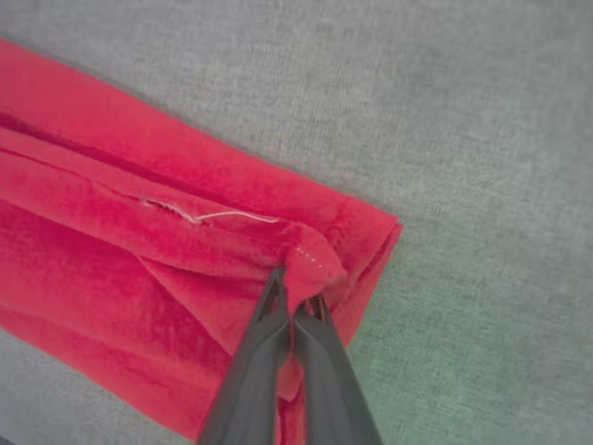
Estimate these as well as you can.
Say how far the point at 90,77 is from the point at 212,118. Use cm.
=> 5.5 centimeters
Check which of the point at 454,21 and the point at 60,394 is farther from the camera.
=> the point at 60,394
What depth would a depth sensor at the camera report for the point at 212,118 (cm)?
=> 11.8 centimeters
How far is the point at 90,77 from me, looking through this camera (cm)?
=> 11.9 centimeters
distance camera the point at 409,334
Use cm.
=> 11.2 centimeters
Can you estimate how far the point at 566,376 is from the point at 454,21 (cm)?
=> 13.3 centimeters
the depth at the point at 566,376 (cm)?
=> 10.6 centimeters
